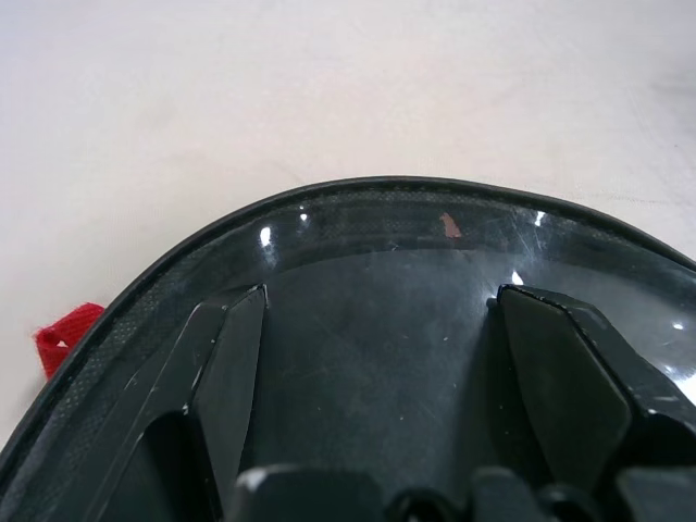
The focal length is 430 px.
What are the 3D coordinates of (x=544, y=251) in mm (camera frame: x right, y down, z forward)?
(53, -3, 117)

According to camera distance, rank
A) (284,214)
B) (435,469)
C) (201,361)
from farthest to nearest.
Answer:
1. (284,214)
2. (435,469)
3. (201,361)

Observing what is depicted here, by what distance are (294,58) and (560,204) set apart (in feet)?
0.444

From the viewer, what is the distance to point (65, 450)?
8.4 cm

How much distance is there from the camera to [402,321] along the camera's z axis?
105 mm

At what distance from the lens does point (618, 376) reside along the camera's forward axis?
0.062m

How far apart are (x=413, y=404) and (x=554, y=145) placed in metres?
0.116

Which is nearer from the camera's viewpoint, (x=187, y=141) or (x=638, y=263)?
(x=638, y=263)

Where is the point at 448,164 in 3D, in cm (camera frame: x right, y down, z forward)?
(3.5, -3.5, 15.3)

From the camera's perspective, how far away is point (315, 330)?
0.104 metres

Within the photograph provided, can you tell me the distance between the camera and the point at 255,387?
0.324ft

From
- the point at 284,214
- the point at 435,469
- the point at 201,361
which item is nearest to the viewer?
the point at 201,361

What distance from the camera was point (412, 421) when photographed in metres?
0.093

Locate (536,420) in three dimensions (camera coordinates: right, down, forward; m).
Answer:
(0.036, 0.030, 0.082)

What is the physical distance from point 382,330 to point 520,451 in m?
0.039

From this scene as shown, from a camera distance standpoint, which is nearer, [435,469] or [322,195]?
[435,469]

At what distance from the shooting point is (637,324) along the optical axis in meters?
0.106

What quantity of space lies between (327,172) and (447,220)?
0.050 meters

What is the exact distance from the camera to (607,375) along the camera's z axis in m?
0.063

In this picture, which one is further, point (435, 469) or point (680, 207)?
point (680, 207)

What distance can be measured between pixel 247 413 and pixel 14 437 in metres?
0.045

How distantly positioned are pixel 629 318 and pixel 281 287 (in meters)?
0.088

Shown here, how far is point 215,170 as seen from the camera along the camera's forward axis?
0.151 m
